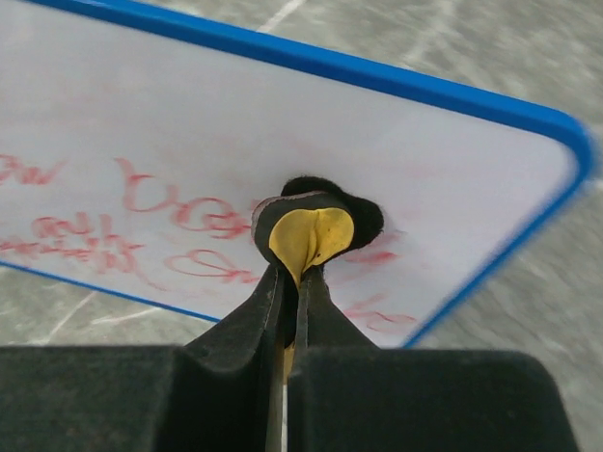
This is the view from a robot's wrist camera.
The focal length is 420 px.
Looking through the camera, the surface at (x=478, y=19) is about 11.4 inches away.
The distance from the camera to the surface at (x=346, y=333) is 3.3 inches.
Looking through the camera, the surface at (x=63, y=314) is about 12.7 inches away.
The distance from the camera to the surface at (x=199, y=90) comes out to 4.8 inches.
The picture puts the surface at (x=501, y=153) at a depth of 4.5 inches.
